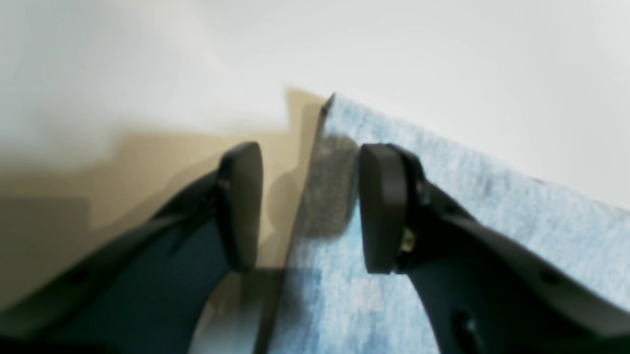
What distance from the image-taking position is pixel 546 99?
5.59 inches

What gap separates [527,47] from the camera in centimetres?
14.1

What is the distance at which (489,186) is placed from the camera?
0.131m

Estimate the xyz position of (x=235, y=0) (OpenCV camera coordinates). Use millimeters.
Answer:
(-30, -67, 116)

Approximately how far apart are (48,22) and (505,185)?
181 millimetres

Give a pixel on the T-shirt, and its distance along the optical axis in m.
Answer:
(486, 197), 0.131 m

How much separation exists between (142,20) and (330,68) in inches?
2.74

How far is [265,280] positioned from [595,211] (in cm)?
15.1

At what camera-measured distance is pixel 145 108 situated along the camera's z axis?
0.109 m

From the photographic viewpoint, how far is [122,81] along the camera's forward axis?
106 millimetres

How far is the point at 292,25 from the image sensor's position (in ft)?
0.398

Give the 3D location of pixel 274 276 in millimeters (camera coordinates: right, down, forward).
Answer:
(-16, 39, 120)

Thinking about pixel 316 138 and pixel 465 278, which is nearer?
pixel 465 278

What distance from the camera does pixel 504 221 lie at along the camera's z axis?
0.437ft

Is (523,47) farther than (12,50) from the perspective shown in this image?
Yes

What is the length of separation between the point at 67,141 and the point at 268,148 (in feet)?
0.223

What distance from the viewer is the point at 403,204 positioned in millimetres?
81

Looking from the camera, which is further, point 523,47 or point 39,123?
point 523,47
